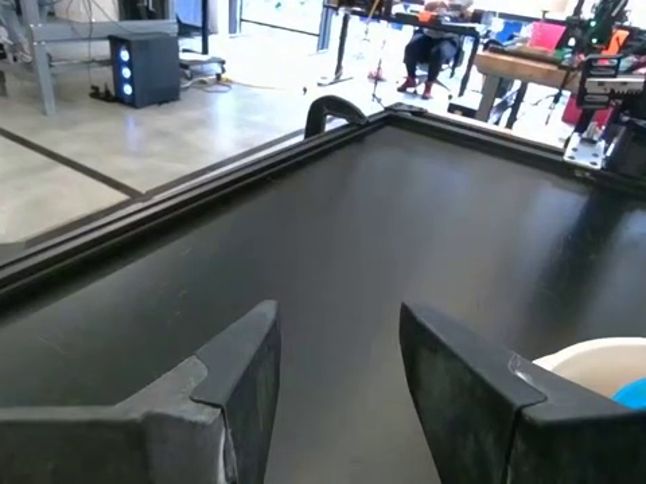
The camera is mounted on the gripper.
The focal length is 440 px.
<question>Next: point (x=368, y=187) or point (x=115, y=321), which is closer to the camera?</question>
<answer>Point (x=115, y=321)</answer>
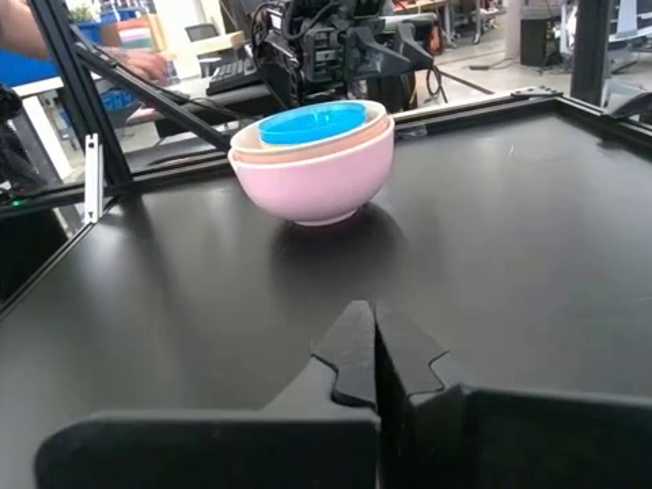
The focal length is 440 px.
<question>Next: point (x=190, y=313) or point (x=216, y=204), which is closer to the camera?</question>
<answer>Point (x=190, y=313)</answer>
